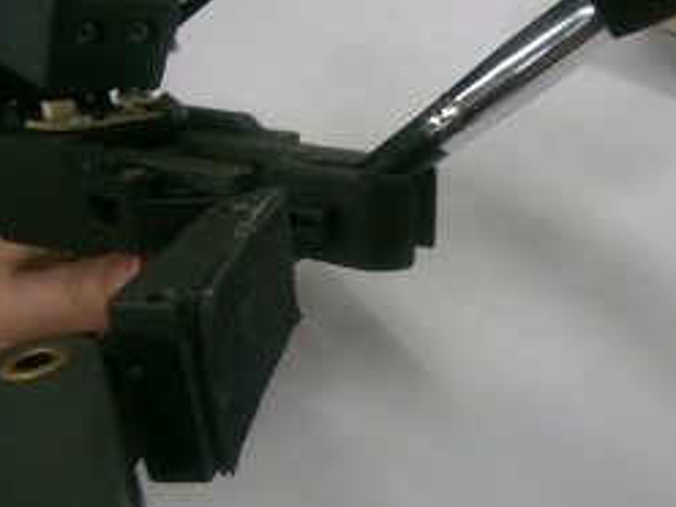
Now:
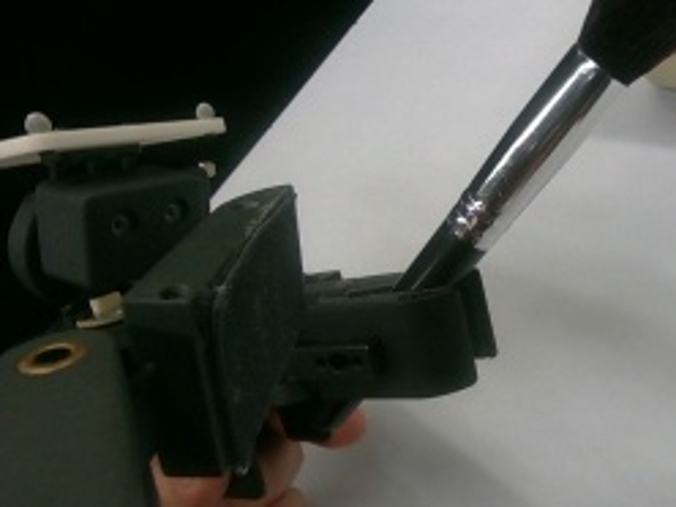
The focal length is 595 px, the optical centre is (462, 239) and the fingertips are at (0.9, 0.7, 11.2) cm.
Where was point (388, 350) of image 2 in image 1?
[341, 221]
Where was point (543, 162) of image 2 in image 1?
[524, 86]
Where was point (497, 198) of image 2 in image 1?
[474, 109]
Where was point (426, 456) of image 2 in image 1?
[343, 318]
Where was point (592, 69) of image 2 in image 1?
[590, 14]
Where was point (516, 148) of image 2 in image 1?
[502, 69]
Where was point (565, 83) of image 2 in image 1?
[562, 20]
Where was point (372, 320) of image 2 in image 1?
[331, 190]
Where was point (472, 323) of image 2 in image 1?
[422, 214]
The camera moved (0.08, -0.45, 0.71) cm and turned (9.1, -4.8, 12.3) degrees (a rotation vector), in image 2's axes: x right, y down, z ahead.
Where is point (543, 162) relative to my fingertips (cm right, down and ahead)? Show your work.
In image 1: (524, 86)
Lens distortion: small
Without the rotation = (524, 86) rotated by (-9.1, 4.8, -12.3) degrees = (549, 167)
Parallax in x = 549 - 543 = 6 px, too small to triangulate
Depth ~ 12.0 cm
Right of the camera = (x - centre x) * depth / focal length = (543 - 462) * 12.0 / 595 = 1.6 cm
Down from the camera = (y - centre y) * depth / focal length = (162 - 239) * 12.0 / 595 = -1.6 cm
From the fingertips = (right, down, depth) - fingertips = (1.6, -1.6, 12.0) - (0.9, 0.7, 11.2) = (0.7, -2.3, 0.8) cm
Would the fingertips close on that exact spot? no
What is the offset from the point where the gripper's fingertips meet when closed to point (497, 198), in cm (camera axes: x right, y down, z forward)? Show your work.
In image 1: (474, 109)
Lens distortion: small
Without the rotation = (474, 109) rotated by (-9.1, 4.8, -12.3) degrees = (505, 200)
Parallax in x = 505 - 497 = 8 px, too small to triangulate
Depth ~ 12.4 cm
Right of the camera = (x - centre x) * depth / focal length = (497 - 462) * 12.4 / 595 = 0.7 cm
Down from the camera = (y - centre y) * depth / focal length = (198 - 239) * 12.4 / 595 = -0.9 cm
From the fingertips = (right, down, depth) - fingertips = (0.7, -0.9, 12.4) - (0.9, 0.7, 11.2) = (-0.2, -1.6, 1.2) cm
Would the fingertips close on that exact spot? no
